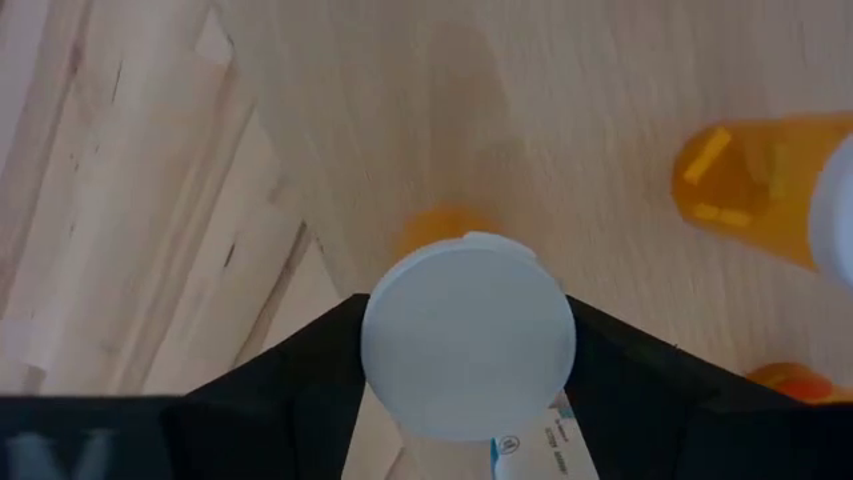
From the camera's view, to reach the white cap at 469,327, which way must the orange-bodied medicine bottle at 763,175 travel horizontally?
Left.

Is the white cap at 469,327 less broad than 0.02 m? (yes/no)
No.

Which way, up or down in the image, would the orange-bodied medicine bottle have to slide to end up at the white cap at 469,327?
Down.

